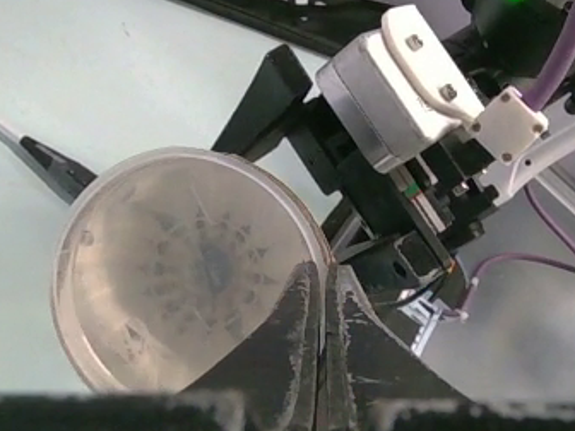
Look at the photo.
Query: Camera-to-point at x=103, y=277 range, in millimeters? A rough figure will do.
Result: about 173 mm
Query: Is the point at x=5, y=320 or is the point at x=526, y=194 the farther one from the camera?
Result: the point at x=526, y=194
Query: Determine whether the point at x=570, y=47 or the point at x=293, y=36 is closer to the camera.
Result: the point at x=570, y=47
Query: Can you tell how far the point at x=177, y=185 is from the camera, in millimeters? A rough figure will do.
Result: about 170 mm
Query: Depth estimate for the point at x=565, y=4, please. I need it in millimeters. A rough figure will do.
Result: about 234 mm
